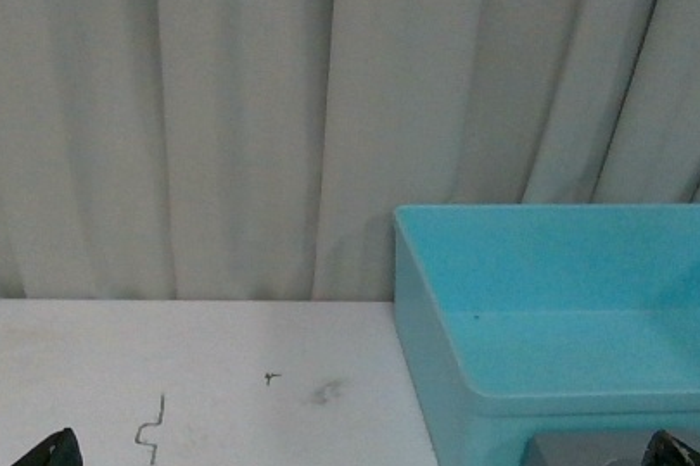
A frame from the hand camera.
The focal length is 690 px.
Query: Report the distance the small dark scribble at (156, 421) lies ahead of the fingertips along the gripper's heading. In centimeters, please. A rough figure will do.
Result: Roughly 30 centimeters
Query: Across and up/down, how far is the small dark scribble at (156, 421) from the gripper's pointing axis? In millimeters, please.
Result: Left: 99 millimeters / down: 254 millimeters
